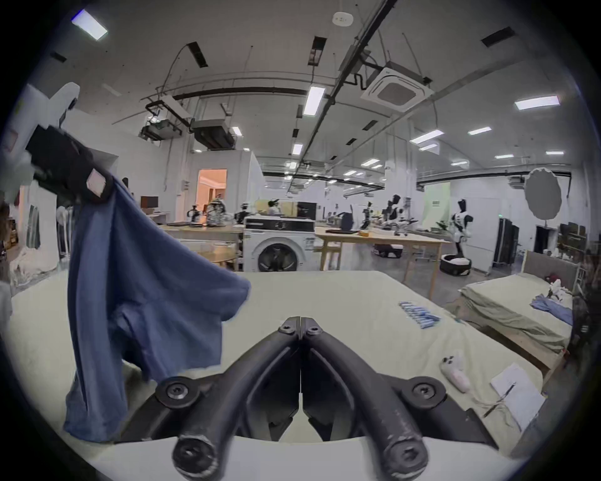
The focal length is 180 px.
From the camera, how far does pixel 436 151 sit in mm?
6275

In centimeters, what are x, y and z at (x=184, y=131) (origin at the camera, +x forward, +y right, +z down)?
(465.5, -409.6, -387.7)

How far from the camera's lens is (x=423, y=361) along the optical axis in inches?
12.77

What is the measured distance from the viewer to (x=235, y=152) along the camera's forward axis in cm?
577.7

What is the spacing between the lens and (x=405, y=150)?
223.08 inches

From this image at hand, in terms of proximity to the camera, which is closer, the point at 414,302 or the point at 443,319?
the point at 443,319

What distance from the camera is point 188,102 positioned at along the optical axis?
4.139 meters

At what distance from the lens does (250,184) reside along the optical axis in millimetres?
6471

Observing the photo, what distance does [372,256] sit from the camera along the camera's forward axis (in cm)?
477.6

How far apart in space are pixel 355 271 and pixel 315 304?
51.1 cm

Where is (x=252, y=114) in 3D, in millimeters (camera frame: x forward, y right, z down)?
(6341, -2090, -5481)

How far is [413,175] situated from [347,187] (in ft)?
10.884

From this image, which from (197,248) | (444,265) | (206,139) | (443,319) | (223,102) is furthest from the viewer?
(223,102)

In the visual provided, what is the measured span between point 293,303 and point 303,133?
948.3 cm

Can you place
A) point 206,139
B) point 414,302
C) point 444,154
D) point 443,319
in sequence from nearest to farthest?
point 443,319, point 414,302, point 206,139, point 444,154

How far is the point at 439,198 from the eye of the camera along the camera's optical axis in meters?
3.845

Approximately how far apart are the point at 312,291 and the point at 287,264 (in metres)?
0.808

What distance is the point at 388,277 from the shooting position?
99.9 cm

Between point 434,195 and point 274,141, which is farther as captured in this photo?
point 274,141

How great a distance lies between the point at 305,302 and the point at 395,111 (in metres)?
7.640

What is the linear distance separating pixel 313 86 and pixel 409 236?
127.09 inches

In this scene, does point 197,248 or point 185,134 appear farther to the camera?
point 185,134

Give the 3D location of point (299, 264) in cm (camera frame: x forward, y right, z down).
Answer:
(154.1, -1.1, 20.6)
